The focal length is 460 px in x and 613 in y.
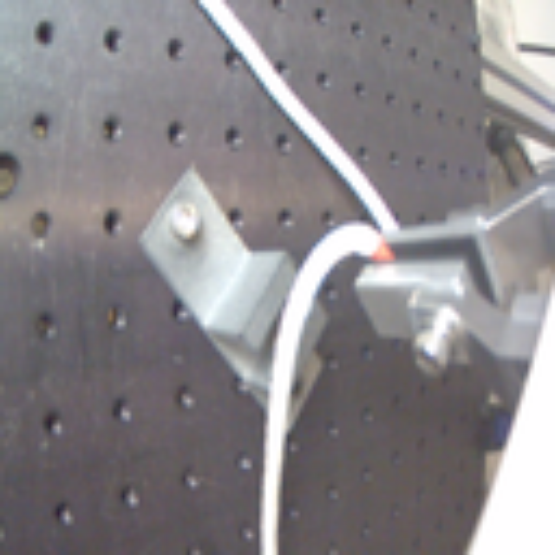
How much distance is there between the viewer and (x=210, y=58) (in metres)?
0.163

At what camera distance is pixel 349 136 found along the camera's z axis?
0.680 ft

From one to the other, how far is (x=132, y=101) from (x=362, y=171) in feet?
0.367

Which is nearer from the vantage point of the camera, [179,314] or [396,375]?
[179,314]

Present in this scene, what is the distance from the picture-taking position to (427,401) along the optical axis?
249mm

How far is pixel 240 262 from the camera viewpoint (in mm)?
169

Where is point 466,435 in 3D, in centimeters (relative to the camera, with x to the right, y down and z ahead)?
(12.2, 7.7, 27.9)

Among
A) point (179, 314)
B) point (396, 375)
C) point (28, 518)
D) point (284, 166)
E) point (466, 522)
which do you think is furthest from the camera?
point (466, 522)

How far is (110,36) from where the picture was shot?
0.495ft

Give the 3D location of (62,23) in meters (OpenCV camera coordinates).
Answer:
(-0.072, -0.064, 0.129)

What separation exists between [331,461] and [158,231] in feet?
0.370

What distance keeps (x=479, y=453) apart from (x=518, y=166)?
0.380 meters

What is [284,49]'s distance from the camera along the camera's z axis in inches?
7.23

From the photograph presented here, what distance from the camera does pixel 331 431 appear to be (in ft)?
0.676

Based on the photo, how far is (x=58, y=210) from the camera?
132 mm

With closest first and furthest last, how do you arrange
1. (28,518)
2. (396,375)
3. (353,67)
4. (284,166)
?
1. (28,518)
2. (284,166)
3. (353,67)
4. (396,375)

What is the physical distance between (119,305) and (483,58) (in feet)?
1.012

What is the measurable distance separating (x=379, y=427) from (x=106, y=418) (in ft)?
0.449

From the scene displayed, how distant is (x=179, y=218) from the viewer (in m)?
0.152

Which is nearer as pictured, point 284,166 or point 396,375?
point 284,166

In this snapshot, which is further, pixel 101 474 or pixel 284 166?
pixel 284 166

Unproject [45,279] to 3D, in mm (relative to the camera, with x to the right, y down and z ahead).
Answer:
(-74, 0, 130)

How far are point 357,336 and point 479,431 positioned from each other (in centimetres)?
14.0
